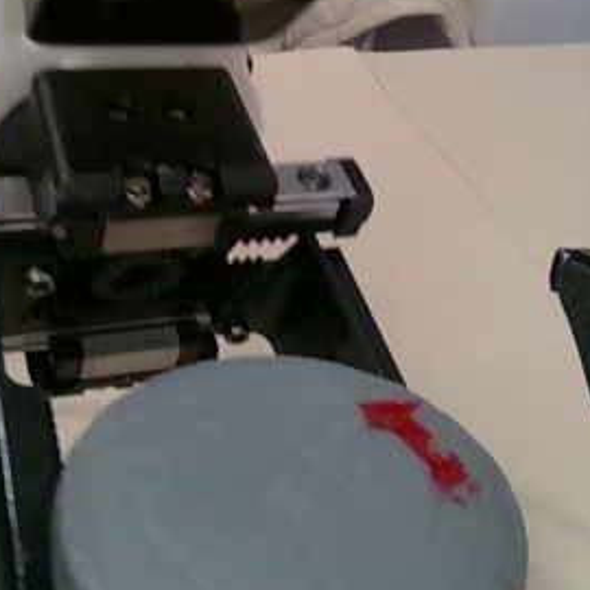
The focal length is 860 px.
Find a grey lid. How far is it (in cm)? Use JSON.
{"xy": [269, 571], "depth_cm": 7.1}
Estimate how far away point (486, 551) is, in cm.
8.0
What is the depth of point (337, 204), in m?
0.15
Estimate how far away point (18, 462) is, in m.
0.11
